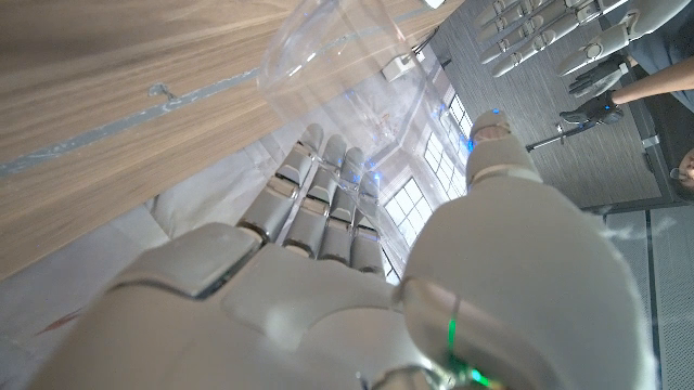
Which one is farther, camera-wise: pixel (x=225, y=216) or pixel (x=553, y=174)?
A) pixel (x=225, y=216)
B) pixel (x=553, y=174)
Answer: B) pixel (x=553, y=174)
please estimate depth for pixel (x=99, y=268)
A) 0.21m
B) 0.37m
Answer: B) 0.37m
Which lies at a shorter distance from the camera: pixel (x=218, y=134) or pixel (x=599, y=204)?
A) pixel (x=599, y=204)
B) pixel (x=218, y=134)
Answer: B) pixel (x=218, y=134)
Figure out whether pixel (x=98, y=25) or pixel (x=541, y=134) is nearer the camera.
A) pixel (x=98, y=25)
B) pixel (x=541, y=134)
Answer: A) pixel (x=98, y=25)
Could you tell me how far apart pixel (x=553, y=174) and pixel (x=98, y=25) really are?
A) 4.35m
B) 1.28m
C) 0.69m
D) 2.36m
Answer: D) 2.36m
